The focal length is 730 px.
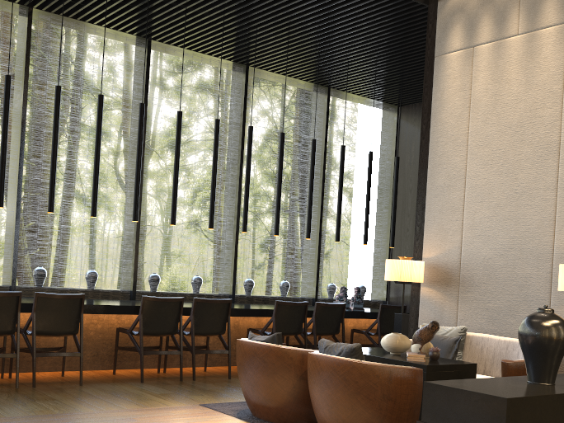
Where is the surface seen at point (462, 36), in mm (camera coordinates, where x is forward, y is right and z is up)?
(7293, 1741, 1681)

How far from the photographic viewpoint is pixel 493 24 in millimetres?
7017

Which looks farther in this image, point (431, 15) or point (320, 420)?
point (431, 15)

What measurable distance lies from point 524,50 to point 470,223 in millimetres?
1607

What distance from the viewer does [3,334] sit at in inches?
242

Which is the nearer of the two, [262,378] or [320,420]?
[320,420]

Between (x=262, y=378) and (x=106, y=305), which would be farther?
(x=106, y=305)

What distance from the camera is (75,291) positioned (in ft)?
28.2

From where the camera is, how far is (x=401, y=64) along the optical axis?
385 inches

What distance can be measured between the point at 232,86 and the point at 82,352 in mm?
5085

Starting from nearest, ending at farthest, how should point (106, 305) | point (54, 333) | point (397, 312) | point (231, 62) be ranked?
point (54, 333) → point (106, 305) → point (397, 312) → point (231, 62)

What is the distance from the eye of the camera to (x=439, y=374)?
17.3 feet

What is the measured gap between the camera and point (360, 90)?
11.1m

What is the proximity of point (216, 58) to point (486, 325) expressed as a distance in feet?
17.2

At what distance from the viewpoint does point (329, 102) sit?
36.4 ft

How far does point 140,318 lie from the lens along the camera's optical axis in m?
6.89

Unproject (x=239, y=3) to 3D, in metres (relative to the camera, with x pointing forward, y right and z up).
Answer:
(8.02, -0.46, 2.21)

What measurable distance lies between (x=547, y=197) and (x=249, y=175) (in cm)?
355

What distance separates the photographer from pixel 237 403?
5989mm

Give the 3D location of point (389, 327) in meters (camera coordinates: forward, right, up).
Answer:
(9.00, 1.33, -1.44)

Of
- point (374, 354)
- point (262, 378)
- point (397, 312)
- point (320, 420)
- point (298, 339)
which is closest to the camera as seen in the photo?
point (320, 420)

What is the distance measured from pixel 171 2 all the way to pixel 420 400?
17.0ft

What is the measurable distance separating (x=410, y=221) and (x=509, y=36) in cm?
502
